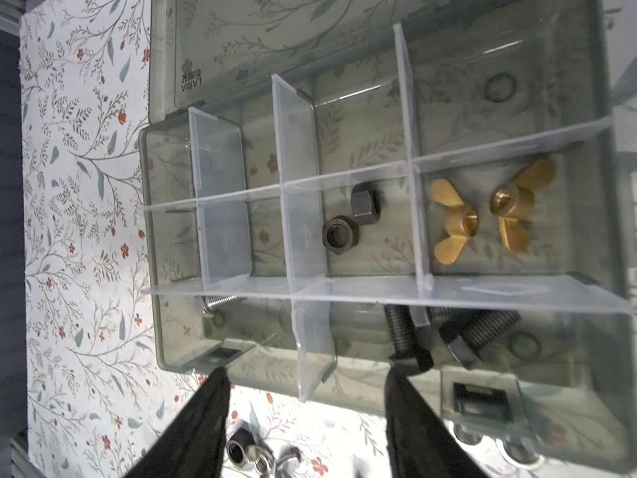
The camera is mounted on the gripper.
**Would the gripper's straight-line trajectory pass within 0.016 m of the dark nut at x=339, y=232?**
No

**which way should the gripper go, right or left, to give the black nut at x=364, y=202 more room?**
Left

